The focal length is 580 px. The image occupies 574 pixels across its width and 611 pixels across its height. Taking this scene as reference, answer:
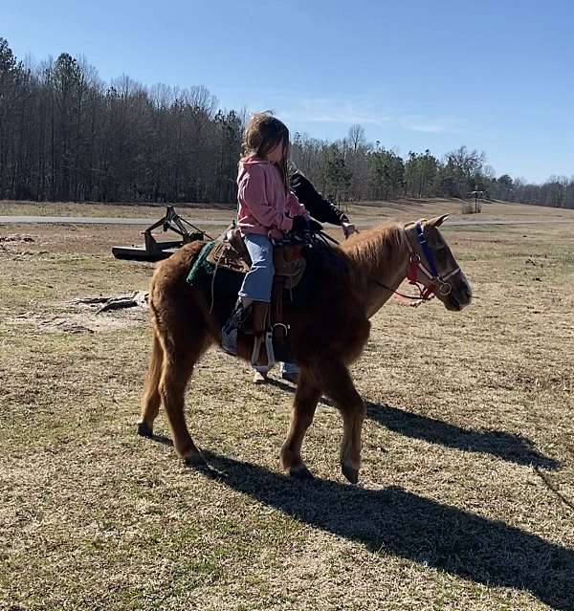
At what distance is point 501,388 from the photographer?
679cm

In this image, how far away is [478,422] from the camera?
5.77m

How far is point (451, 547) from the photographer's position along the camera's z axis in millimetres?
3621

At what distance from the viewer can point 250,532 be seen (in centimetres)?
366

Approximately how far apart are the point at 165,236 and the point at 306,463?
17.9 m

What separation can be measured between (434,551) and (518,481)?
1.35 metres

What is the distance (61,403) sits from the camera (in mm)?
5512

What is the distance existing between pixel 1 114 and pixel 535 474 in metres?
67.7

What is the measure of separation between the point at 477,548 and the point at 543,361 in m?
4.88

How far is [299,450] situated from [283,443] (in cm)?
25

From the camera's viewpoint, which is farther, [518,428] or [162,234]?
[162,234]

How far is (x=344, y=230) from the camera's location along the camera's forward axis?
225 inches

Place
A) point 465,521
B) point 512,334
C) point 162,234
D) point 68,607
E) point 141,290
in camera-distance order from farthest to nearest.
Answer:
point 162,234 > point 141,290 > point 512,334 > point 465,521 > point 68,607

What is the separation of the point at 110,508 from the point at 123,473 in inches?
19.4

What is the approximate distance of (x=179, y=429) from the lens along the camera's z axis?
4598 millimetres

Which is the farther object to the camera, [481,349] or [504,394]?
[481,349]

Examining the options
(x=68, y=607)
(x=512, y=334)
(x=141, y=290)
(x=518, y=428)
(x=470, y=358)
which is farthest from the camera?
(x=141, y=290)

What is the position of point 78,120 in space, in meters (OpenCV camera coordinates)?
(-23.51, -20.86, 65.25)

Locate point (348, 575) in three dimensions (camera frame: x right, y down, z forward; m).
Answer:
(0.35, 1.53, 3.27)

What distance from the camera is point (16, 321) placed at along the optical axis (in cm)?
830

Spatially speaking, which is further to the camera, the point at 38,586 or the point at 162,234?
the point at 162,234

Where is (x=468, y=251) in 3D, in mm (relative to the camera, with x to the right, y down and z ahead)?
(7165, -2117, 22828)

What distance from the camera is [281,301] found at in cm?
429
